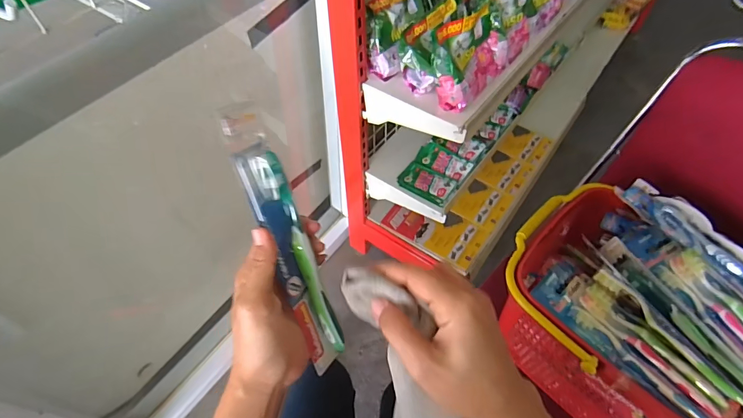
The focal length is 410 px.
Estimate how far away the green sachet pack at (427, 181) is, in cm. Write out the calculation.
Edges: (402, 171), (451, 195)
Physical span parallel to the image plane ≈ 12.8 cm
Apparent span = √((451 − 402)² + (195 − 171)²) = 55 px
Depth = focal length × physical span ÷ apparent span = 410 × 12.8 ÷ 55 = 95.4 cm
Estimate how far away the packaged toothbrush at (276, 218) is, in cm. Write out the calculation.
Edges: (236, 105), (331, 364)
Physical span parallel to the image plane ≈ 22.1 cm
Apparent span = √((331 − 236)² + (364 − 105)²) = 276 px
Depth = focal length × physical span ÷ apparent span = 410 × 22.1 ÷ 276 = 32.8 cm
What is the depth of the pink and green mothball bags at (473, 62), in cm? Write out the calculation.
Edges: (462, 0), (461, 109)
Physical span parallel to the image plane ≈ 19.4 cm
Apparent span = √((462 − 461)² + (109 − 0)²) = 109 px
Depth = focal length × physical span ÷ apparent span = 410 × 19.4 ÷ 109 = 73.0 cm
